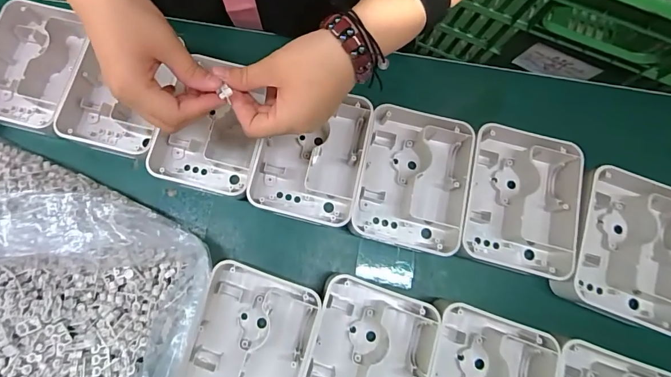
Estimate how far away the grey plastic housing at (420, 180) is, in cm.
39.0
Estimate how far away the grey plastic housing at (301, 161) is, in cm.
39.5
